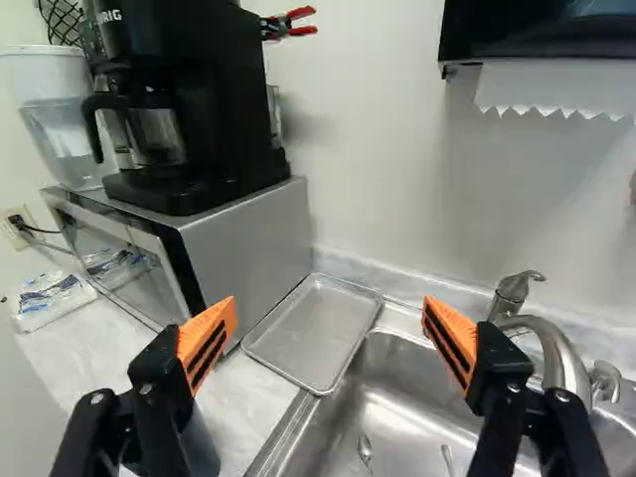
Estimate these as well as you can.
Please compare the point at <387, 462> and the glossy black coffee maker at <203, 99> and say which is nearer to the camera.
the glossy black coffee maker at <203, 99>
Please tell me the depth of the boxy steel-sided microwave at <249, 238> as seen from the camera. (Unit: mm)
471 mm
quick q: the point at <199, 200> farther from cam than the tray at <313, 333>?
no
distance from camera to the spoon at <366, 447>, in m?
0.534 m
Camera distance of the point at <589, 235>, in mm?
433 mm
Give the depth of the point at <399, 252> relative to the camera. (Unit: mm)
640 mm
